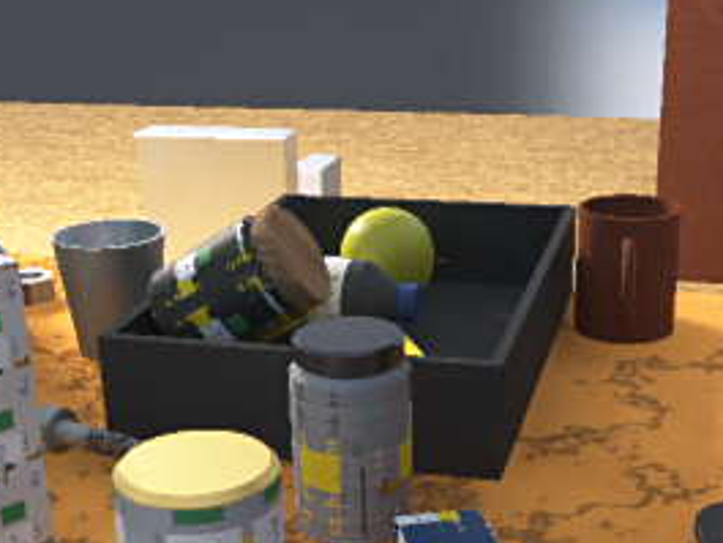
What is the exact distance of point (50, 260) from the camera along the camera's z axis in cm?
127.0

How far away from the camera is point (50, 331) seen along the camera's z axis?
3.527 ft

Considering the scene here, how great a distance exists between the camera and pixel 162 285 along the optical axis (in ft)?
2.908

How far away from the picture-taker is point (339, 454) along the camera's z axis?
69.4 centimetres

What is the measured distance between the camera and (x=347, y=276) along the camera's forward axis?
0.999 m

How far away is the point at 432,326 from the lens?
1056 mm

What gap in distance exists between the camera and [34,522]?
2.326 feet

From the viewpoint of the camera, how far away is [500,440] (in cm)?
78.6
